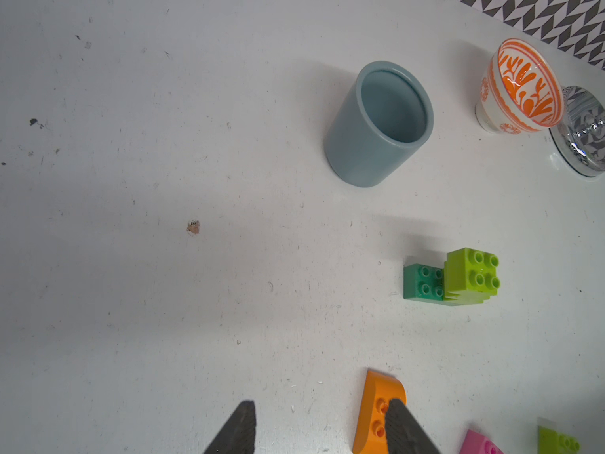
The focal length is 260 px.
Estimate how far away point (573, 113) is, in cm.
43.0
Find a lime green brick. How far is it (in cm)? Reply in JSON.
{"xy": [558, 446], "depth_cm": 27.6}
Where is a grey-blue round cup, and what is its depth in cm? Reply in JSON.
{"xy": [375, 152], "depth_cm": 22.5}
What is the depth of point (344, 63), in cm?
31.5
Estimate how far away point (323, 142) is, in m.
0.281
